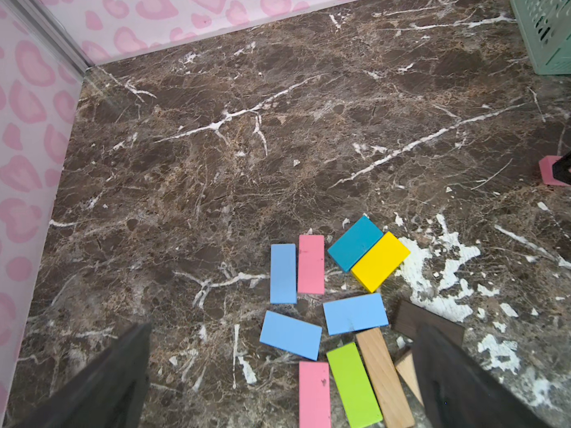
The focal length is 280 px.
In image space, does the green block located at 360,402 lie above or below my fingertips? below
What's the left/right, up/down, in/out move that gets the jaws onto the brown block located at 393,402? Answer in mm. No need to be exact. 100 mm to the right, 188 mm down, 75 mm forward
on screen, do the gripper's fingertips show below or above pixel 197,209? below
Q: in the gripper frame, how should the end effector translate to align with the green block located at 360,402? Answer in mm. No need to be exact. 71 mm to the right, 192 mm down
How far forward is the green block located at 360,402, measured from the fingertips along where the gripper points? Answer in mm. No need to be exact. roughly 77 mm
